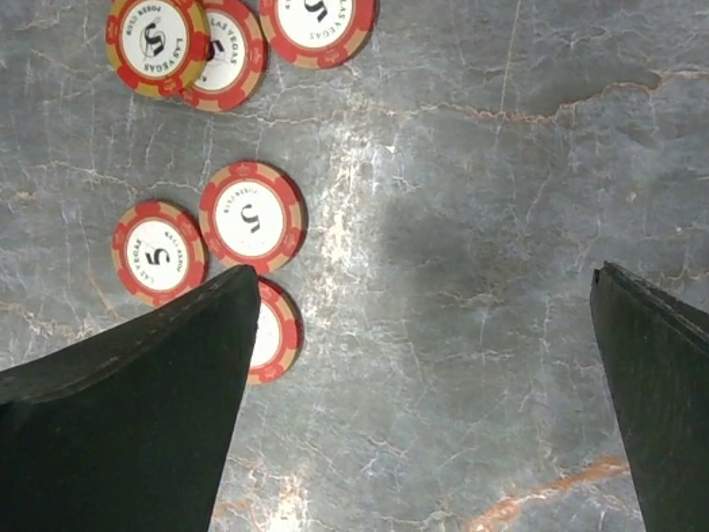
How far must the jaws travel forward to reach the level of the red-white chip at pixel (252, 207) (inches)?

Moving straight along its axis, the tool tip reaches the level of the red-white chip at pixel (252, 207) after 1.8 inches.

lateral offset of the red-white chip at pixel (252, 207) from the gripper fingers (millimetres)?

Seen from the wrist camera, the red-white chip at pixel (252, 207) is offset from the fingertips by 60 millimetres left.

